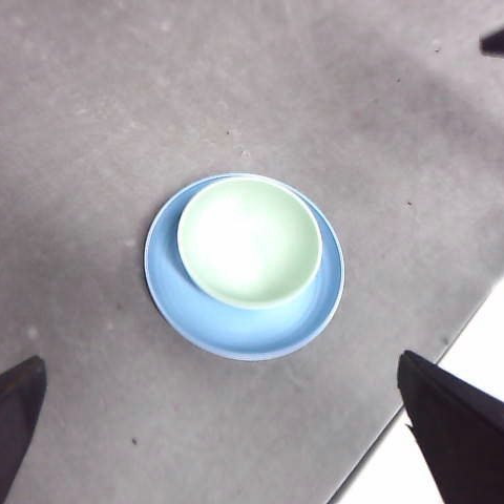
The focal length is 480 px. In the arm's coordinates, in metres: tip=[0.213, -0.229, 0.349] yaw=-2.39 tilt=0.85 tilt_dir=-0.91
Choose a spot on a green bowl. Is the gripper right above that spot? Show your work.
Green bowl: pixel (248, 235)
Spot straight below the gripper: (190, 465)
Gap right in the picture ≈ 0.053 m
Gap up in the picture ≈ 0.220 m
Picture right, in the arm's axes = (cos(yaw), sin(yaw)) = (cos(-2.39), sin(-2.39)) = (-0.731, -0.683)
Picture up, in the arm's axes = (-sin(yaw), cos(yaw)) = (0.683, -0.731)
Move = gap right * picture right + gap up * picture up = 0.053 * (-0.731, -0.683) + 0.220 * (0.683, -0.731) = (0.112, -0.197) m
Goal = tip + move = (0.213, -0.229) + (0.112, -0.197) = (0.325, -0.426) m
Length of the move = sqrt(0.112^2 + (-0.197)^2) = 0.227 m
Lined up (within 0.02 m)? 0.227 >= 0.02, so no
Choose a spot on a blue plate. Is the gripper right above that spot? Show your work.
Blue plate: pixel (229, 331)
Spot straight below the gripper: (190, 465)
Gap right in the picture ≈ 0.034 m
Gap up in the picture ≈ 0.118 m
Picture right, in the arm's axes = (cos(yaw), sin(yaw)) = (cos(-2.39), sin(-2.39)) = (-0.731, -0.683)
Picture up, in the arm's axes = (-sin(yaw), cos(yaw)) = (0.683, -0.731)
Move = gap right * picture right + gap up * picture up = 0.034 * (-0.731, -0.683) + 0.118 * (0.683, -0.731) = (0.056, -0.109) m
Goal = tip + move = (0.213, -0.229) + (0.056, -0.109) = (0.269, -0.338) m
Length of the move = sqrt(0.056^2 + (-0.109)^2) = 0.123 m
Lined up (within 0.02 m)? 0.123 >= 0.02, so no
